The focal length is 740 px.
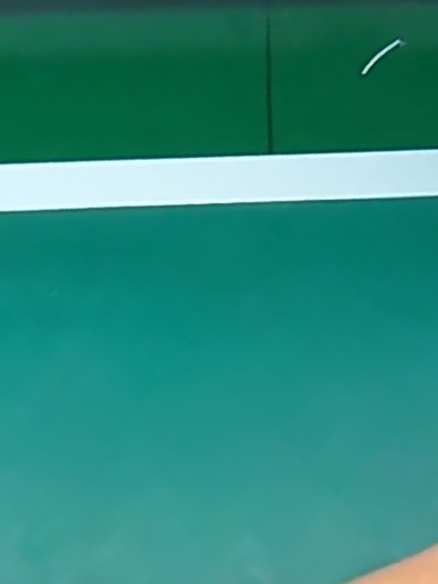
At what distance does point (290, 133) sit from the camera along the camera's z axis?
2.345 feet

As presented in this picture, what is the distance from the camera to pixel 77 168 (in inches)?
19.33

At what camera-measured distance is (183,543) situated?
1.235ft

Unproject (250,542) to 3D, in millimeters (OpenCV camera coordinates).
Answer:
(16, 118, 373)

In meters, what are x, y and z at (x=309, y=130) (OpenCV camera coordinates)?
(0.088, -0.159, 0.706)

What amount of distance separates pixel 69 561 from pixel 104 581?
20 millimetres

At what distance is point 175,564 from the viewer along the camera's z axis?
373 millimetres

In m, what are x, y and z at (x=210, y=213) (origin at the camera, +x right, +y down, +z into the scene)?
(-0.005, -0.049, 0.455)

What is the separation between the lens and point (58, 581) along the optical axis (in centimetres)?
37.3

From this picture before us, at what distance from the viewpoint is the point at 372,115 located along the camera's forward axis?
0.667 m

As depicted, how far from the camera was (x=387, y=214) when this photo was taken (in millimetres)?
446

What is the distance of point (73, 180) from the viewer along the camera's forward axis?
0.488m

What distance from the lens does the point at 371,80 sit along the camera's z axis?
65.1 centimetres
